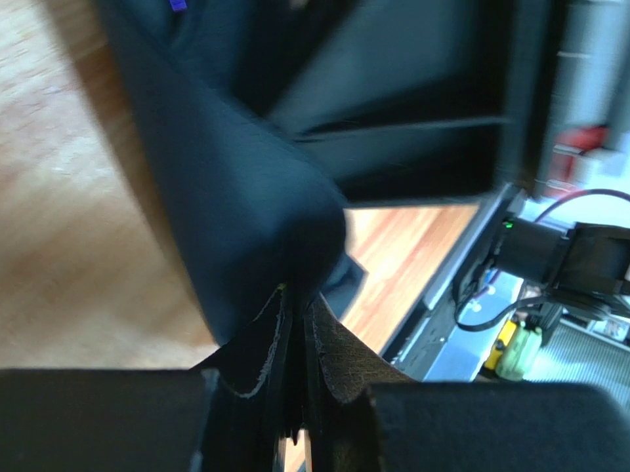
Operator: Please report the distance between the lens and the paper napkin seen at [238, 196]. [millimeters] Format: JSON
Robot: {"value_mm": 105}
Operator: How far does the camera sit from the surface at [448, 86]? [millimeters] Format: JSON
Robot: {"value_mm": 101}
Operator: Estimate the camera's range to the surface at [38, 337]. [millimeters] Format: JSON
Robot: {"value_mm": 101}
Operator: So how far away from us is the surface at [84, 21] in this picture? [millimeters] Format: JSON
Robot: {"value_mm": 85}
